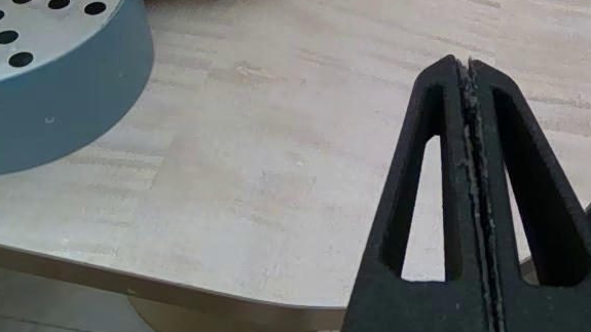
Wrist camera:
Input: At what distance from the camera does the spot at pixel (126,233) appear, in mm? No need to be exact.
Output: ~263 millimeters
Input: At what distance from the camera does the spot at pixel (381,120) appear, in mm? No need to be exact.
Output: ~291 millimeters
Input: At what distance from the camera does the spot at pixel (156,237) appear, in mm? No need to be exact.
Output: ~262 millimeters
Input: At what distance from the camera does the spot at pixel (429,302) appear, in mm? No need to be exact.
Output: ~79 millimeters
